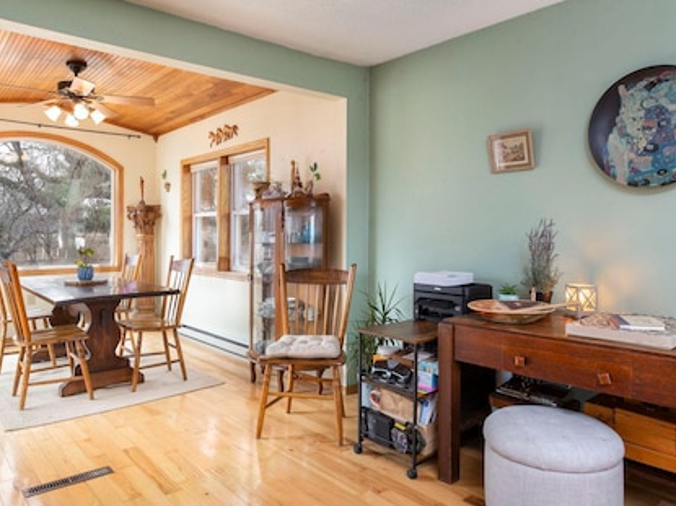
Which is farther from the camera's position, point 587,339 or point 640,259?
point 640,259

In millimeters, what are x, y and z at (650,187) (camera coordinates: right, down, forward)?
(1511, -316, 2469)

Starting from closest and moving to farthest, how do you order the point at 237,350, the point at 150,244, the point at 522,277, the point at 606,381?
the point at 606,381 < the point at 522,277 < the point at 237,350 < the point at 150,244

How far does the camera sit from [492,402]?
2.73 metres

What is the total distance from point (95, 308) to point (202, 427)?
1426mm

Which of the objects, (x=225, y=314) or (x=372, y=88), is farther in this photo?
(x=225, y=314)

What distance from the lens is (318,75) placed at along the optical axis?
144 inches

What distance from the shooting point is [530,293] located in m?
2.87

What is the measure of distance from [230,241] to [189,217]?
2.81ft

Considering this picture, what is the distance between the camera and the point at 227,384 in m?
4.07

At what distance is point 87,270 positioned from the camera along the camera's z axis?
456cm

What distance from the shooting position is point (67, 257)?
20.0ft

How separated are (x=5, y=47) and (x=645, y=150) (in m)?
4.23

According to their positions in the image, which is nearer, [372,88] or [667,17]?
[667,17]

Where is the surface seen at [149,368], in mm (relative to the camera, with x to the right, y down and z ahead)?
(-1623, 991, 4386)

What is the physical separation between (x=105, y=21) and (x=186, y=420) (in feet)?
7.92

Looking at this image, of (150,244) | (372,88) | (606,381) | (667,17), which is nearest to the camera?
(606,381)

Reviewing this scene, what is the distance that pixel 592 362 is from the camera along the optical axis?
2.01 m

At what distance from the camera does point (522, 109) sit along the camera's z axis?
297cm

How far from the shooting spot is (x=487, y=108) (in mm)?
3136

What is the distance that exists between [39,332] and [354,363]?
235 cm

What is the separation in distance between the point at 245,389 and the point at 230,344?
1430 mm

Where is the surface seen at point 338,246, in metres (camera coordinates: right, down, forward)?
(0.00, -0.05, 3.97)
